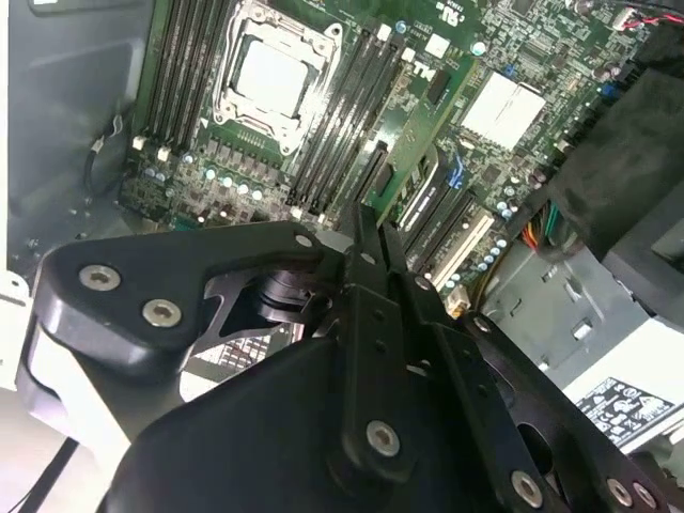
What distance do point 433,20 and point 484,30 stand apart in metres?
0.035

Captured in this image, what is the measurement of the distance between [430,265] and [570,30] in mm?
205

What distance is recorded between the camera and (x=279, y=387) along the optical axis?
0.074 m

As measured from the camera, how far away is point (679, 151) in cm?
21.8

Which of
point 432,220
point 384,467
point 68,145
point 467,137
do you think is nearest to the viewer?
point 384,467

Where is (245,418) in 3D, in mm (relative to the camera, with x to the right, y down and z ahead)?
(-15, 26, 66)

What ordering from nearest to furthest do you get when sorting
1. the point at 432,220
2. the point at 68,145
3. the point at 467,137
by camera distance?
1. the point at 68,145
2. the point at 467,137
3. the point at 432,220

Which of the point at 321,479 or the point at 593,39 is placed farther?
the point at 593,39

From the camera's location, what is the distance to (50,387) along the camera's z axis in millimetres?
77

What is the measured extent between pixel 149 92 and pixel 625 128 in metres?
0.332

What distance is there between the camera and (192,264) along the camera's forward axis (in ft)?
0.289

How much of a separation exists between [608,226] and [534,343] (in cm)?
9.8

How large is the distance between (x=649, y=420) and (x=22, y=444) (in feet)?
6.740

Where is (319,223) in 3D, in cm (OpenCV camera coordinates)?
(-1.9, -2.6, 37.2)

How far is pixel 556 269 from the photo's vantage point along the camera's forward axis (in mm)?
307

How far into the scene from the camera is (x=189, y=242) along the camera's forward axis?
3.71 inches

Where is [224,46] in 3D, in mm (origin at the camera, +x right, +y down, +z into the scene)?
(-82, -146, 297)

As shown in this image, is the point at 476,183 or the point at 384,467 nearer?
the point at 384,467

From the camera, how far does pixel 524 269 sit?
0.343m

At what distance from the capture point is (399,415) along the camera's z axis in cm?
7.1

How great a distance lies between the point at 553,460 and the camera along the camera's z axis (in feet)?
0.306

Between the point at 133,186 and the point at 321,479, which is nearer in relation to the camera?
the point at 321,479

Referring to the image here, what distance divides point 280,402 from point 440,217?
30.9 centimetres
